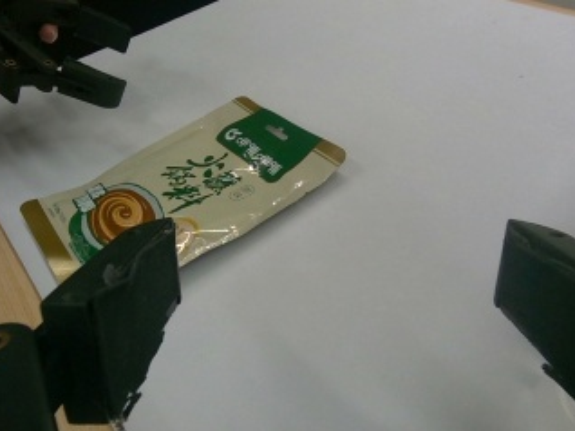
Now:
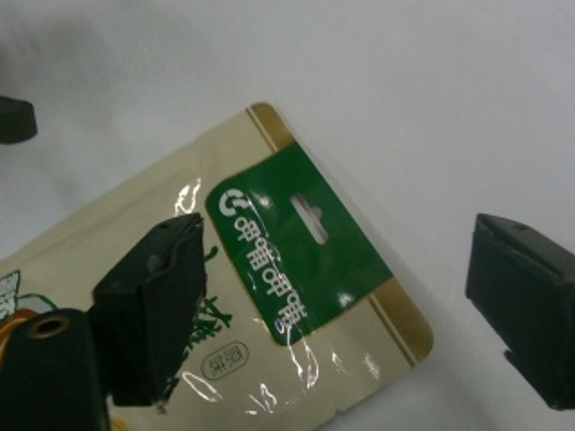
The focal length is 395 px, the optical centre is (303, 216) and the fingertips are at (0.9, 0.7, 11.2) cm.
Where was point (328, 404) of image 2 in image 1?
[301, 192]
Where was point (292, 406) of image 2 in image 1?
[282, 200]
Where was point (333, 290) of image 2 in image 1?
[294, 154]
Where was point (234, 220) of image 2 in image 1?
[235, 139]
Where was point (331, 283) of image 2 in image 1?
[293, 151]
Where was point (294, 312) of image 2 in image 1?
[275, 168]
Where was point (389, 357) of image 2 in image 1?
[327, 167]
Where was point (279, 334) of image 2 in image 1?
[269, 178]
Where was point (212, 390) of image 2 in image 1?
[239, 203]
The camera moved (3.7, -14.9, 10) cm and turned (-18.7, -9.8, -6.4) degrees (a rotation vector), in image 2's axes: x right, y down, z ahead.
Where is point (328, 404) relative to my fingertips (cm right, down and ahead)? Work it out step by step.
Match in image 1: (301, 192)
Lens distortion: small
With the camera's turn undone = (301, 192) rotated by (18.7, 9.8, 6.4) degrees = (383, 57)
Shift in y = 57 − 404 = -347 px
Pixels from centre = 57 − 216 = -159 px
Depth = (focal length × move down − pixels from centre × move ahead) ÷ shift = (395 × (-14.9) − (-159) × 10) ÷ (-347) = (-5885.5 − (-1590)) ÷ (-347) = -4295.5 ÷ (-347) = 12.4 cm
Right of the camera = (x − centre x) × depth ÷ focal length = (328 − 303) × 12.4 ÷ 395 = 0.8 cm
Down from the camera = (y − centre y) × depth ÷ focal length = (404 − 216) × 12.4 ÷ 395 = 5.9 cm
From the fingertips = (right, down, depth) − fingertips = (0.8, 5.9, 12.4) − (0.9, 0.7, 11.2) = (-0.1, 5.2, 1.2) cm
Between the fingers? no
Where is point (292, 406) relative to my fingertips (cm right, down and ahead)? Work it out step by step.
Match in image 1: (282, 200)
Lens distortion: small
With the camera's turn undone = (282, 200) rotated by (18.7, 9.8, 6.4) degrees = (361, 65)
Shift in y = 65 − 406 = -341 px
Pixels from centre = 65 − 216 = -151 px
Depth = (focal length × move down − pixels from centre × move ahead) ÷ shift = (395 × (-14.9) − (-151) × 10) ÷ (-341) = (-5885.5 − (-1510)) ÷ (-341) = -4375.5 ÷ (-341) = 12.8 cm
Right of the camera = (x − centre x) × depth ÷ focal length = (292 − 303) × 12.8 ÷ 395 = -0.4 cm
Down from the camera = (y − centre y) × depth ÷ focal length = (406 − 216) × 12.8 ÷ 395 = 6.2 cm
From the fingertips = (right, down, depth) − fingertips = (-0.4, 6.2, 12.8) − (0.9, 0.7, 11.2) = (-1.3, 5.5, 1.6) cm
Between the fingers? no
